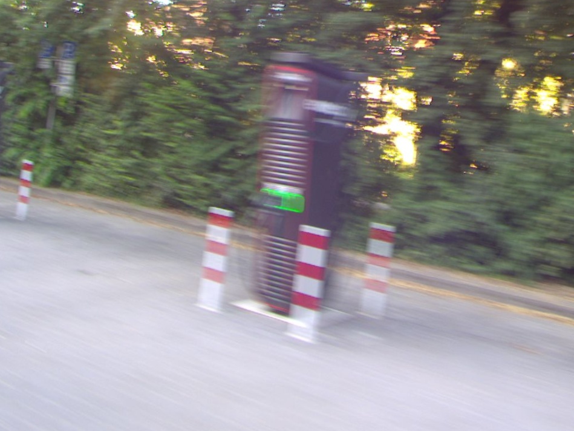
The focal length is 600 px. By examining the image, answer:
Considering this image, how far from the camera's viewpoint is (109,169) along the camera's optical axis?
42.4 feet

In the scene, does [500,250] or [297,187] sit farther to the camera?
[500,250]

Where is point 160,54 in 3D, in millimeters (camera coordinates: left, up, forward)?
(2307, 2849, 11056)

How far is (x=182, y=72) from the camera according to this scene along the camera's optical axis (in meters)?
11.3

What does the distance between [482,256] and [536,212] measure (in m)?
0.99

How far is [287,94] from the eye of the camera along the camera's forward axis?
5508mm

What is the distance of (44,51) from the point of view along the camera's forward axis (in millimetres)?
14003

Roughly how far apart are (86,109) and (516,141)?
9.46 metres

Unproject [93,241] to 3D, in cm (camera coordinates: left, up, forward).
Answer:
(266, -34, 859)

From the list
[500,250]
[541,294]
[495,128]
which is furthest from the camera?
[500,250]

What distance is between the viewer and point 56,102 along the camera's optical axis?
46.7 feet

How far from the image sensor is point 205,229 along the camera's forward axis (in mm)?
10353

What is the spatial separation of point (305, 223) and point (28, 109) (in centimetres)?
1074

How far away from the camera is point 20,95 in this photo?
14.7 metres

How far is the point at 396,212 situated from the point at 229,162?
138 inches

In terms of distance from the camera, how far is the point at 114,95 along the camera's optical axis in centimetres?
1271

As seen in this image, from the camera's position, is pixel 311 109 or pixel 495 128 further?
pixel 495 128

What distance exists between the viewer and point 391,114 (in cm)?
962

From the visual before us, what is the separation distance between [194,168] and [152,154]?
1256mm

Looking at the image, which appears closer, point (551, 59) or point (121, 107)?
point (551, 59)

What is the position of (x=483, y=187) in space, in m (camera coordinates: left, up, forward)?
(-2.84, 0.38, 8.40)

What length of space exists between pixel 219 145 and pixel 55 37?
549cm

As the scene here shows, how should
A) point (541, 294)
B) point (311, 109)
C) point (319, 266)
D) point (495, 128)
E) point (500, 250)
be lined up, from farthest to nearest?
point (500, 250)
point (495, 128)
point (541, 294)
point (319, 266)
point (311, 109)
